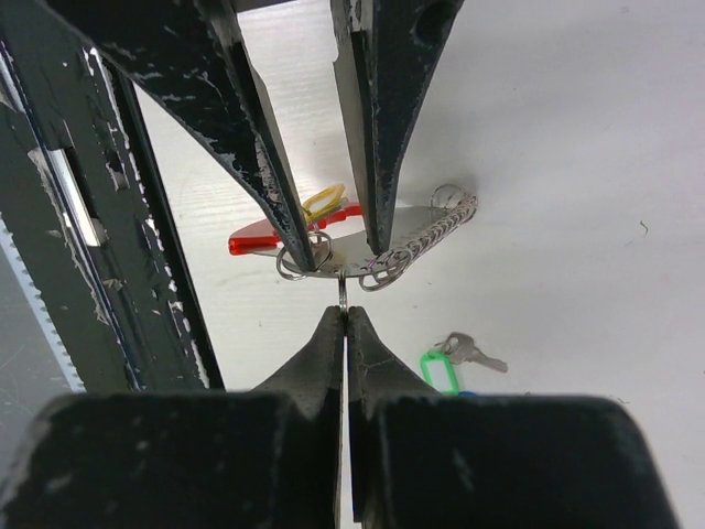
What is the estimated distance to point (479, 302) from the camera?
0.974 ft

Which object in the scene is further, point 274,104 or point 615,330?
point 615,330

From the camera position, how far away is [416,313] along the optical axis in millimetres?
306

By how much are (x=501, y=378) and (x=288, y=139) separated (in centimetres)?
22.9

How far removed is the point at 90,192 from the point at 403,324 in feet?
0.773

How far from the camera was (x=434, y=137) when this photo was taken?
255 millimetres

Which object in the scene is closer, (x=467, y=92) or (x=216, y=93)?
(x=216, y=93)

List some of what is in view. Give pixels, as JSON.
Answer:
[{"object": "small split ring", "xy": [344, 291]}, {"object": "bead chain", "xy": [432, 236]}]

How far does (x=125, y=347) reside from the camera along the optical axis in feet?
1.124

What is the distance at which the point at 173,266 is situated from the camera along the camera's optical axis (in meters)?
0.313

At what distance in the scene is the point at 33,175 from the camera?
0.944 feet

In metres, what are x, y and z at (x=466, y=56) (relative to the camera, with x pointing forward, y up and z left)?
(0.236, 0.116, -0.063)

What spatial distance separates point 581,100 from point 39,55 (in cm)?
32.0

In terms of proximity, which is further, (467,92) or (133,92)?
(133,92)

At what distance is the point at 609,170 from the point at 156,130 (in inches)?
10.98

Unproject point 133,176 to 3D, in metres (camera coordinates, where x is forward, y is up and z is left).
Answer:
(0.284, 0.059, 0.145)

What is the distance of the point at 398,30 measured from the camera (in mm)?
75

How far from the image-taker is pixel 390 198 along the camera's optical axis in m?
0.117
